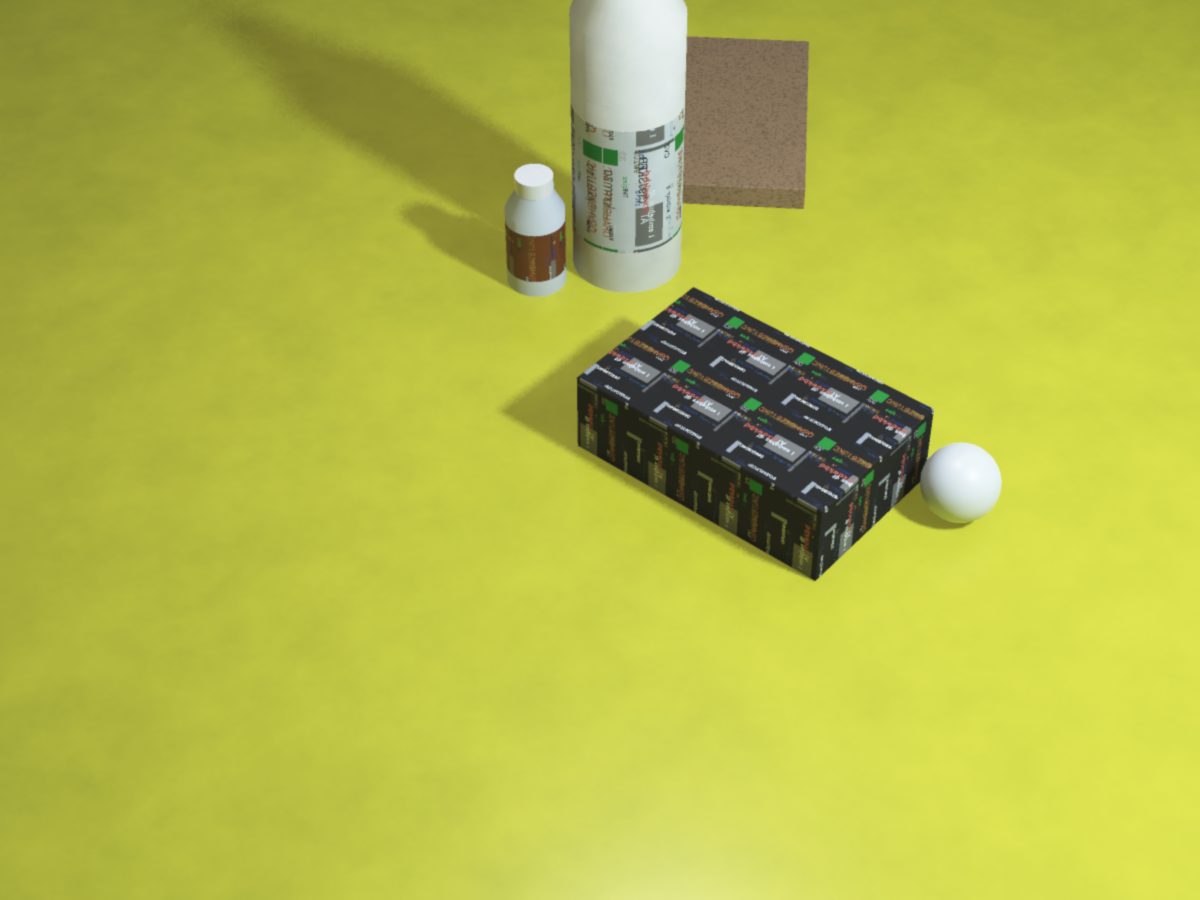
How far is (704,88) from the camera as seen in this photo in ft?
6.28

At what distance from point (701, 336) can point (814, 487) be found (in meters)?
0.17

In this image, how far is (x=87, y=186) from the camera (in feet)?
6.06

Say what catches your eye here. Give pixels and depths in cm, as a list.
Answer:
- bottle (535,233): 169.1 cm

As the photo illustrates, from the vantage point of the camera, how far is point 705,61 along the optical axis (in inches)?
76.63

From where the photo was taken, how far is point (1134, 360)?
1674 millimetres

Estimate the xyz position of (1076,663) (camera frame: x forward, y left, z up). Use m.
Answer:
(1.446, -0.318, -0.143)

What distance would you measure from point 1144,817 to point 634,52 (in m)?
0.65

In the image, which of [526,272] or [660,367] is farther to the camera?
[526,272]

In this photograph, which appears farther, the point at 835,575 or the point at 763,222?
the point at 763,222

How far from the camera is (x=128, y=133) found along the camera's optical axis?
190.4 centimetres

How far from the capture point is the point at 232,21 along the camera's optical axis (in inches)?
80.24

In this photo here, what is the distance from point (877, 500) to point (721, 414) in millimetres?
125

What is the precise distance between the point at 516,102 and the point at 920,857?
2.852ft

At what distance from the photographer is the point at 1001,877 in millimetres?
1320

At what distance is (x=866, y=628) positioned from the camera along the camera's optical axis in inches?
57.88

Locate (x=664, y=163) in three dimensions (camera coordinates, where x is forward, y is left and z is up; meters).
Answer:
(1.664, -0.050, 0.220)

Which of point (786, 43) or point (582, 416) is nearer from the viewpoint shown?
point (582, 416)
